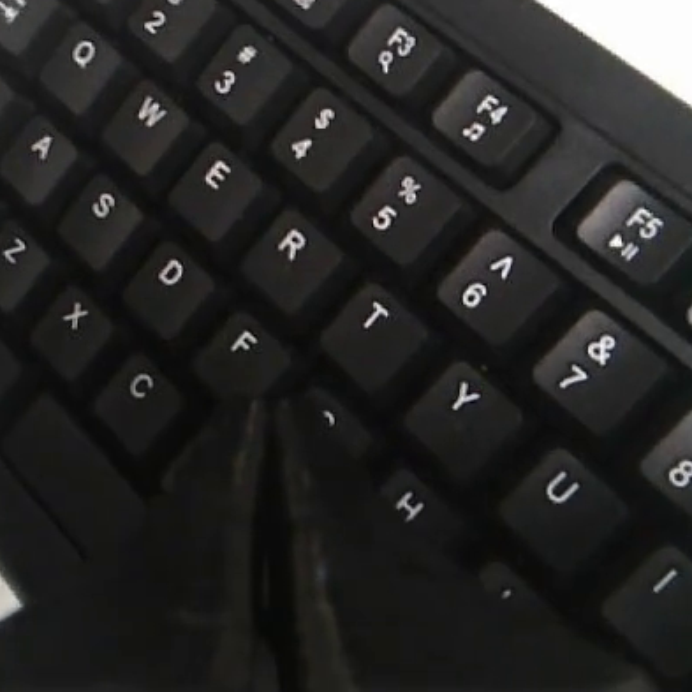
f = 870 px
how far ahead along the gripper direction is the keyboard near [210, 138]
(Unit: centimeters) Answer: about 5.6cm
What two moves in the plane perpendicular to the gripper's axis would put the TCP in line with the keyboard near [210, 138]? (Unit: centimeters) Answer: left: 1.0cm, up: 3.9cm
